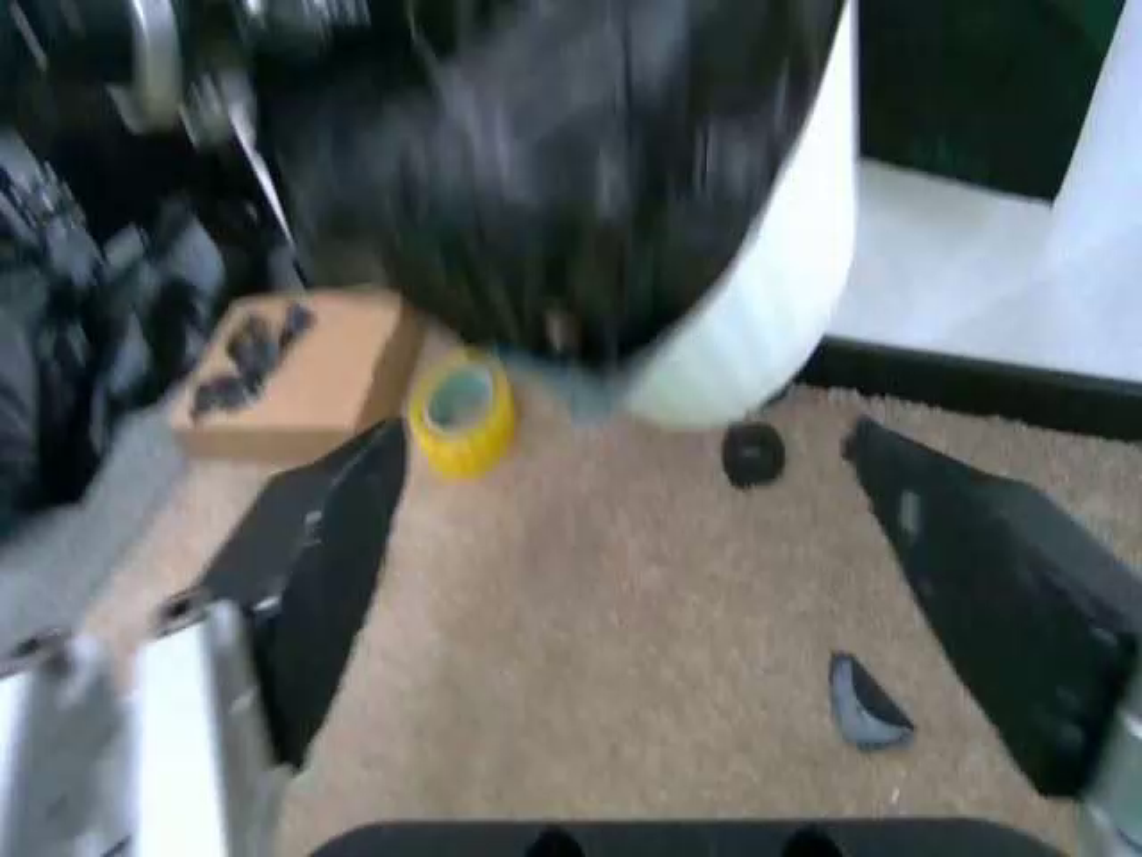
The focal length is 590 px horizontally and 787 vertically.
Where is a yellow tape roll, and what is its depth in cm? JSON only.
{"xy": [461, 411], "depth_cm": 73.2}
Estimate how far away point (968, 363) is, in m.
0.587
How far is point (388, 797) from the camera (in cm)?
52.7
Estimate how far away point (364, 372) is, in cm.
77.2
